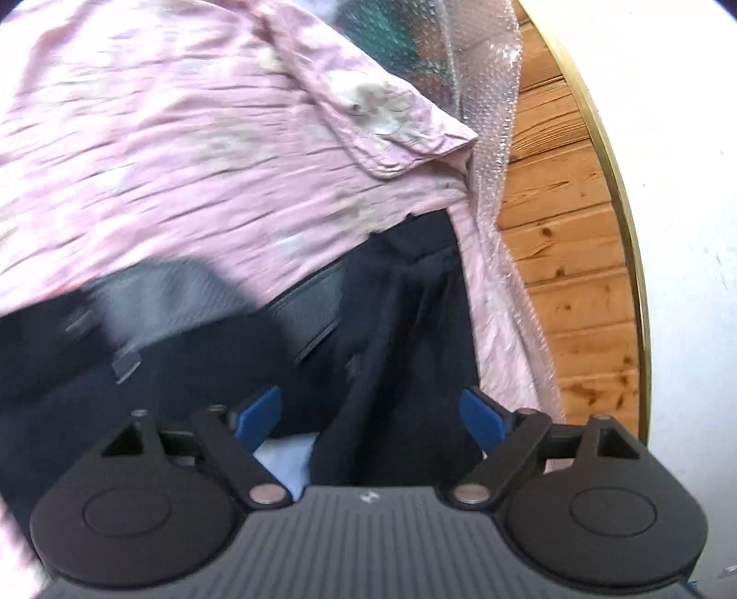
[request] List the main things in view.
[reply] pink bedding, dark clothing, bubble wrap, wooden planks, white panel, gripper
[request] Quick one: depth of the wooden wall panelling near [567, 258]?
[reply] Looks like 436 mm.
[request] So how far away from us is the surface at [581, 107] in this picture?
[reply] That's 333 mm.
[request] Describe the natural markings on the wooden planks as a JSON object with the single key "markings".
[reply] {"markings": "dark knots and wood grain"}
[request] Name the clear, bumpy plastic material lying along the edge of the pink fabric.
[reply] bubble wrap
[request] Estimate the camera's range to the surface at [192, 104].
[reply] I'd estimate 193 mm.
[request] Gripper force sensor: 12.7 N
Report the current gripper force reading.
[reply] The gripper force sensor reads 12.7 N.
